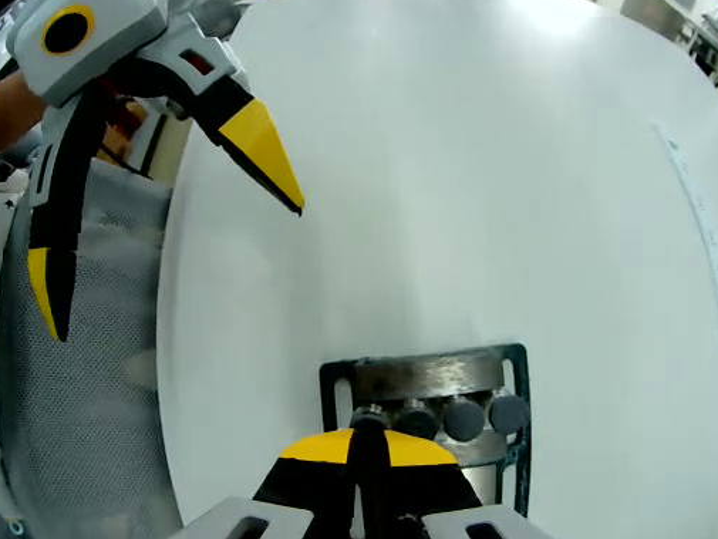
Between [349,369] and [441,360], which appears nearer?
[441,360]

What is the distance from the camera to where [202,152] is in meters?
0.278

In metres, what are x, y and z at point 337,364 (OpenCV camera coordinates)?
(-0.014, 0.063, 0.191)

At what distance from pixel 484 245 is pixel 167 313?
268mm

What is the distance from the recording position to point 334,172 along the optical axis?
23.9cm

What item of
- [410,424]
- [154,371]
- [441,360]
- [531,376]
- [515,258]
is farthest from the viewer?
[154,371]

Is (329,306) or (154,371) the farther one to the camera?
(154,371)

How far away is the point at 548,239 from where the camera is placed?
7.77 inches

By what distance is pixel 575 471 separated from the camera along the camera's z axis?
0.143 m

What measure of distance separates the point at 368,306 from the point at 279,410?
98 millimetres

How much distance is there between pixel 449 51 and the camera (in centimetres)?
27.2

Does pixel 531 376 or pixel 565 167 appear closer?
pixel 531 376

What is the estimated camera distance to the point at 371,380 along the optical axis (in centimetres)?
14.8

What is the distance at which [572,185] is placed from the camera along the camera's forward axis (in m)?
0.206

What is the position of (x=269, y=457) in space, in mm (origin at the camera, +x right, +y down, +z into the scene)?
(-66, 136, 183)

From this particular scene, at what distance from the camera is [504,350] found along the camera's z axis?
0.177m

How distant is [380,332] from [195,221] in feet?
0.644

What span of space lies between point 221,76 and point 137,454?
1.008ft

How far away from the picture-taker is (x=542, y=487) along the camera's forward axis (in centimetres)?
14.6

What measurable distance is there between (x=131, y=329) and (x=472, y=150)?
1.141 ft

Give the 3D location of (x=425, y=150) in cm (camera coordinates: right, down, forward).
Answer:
(5.5, -10.0, 23.4)

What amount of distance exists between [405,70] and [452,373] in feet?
0.963

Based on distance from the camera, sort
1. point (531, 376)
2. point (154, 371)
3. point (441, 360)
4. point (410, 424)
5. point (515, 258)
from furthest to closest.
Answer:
point (154, 371)
point (515, 258)
point (531, 376)
point (441, 360)
point (410, 424)
